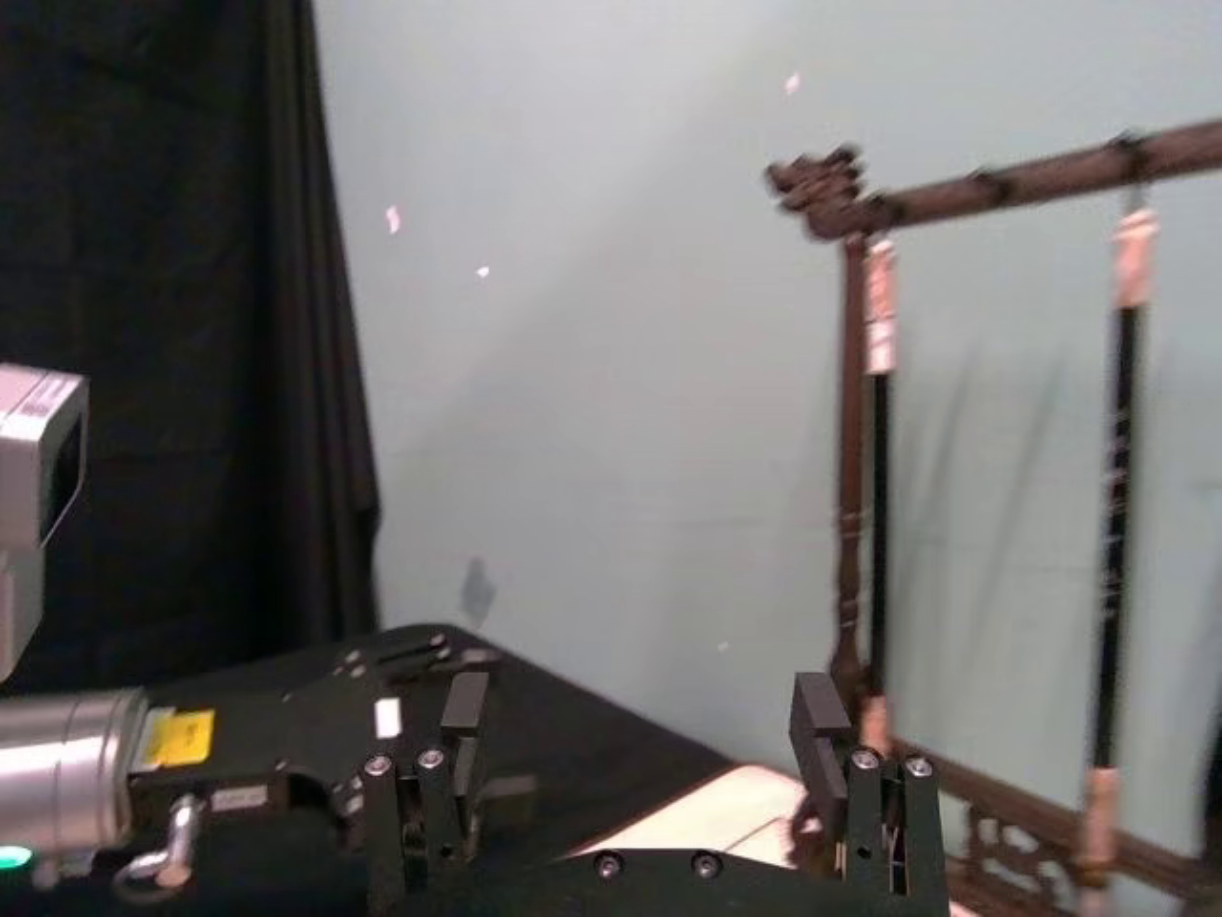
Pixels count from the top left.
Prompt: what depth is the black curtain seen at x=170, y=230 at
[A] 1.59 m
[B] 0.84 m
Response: B

